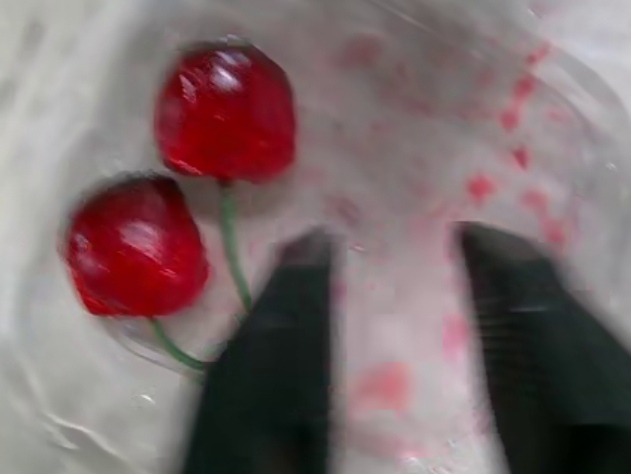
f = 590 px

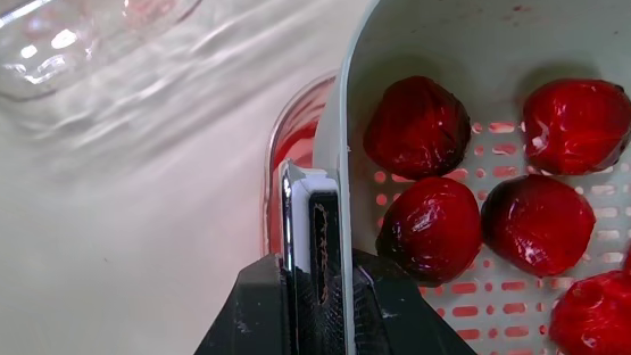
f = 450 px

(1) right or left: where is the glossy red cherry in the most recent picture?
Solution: right
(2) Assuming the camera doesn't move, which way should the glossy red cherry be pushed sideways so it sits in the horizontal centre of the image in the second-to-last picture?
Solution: right
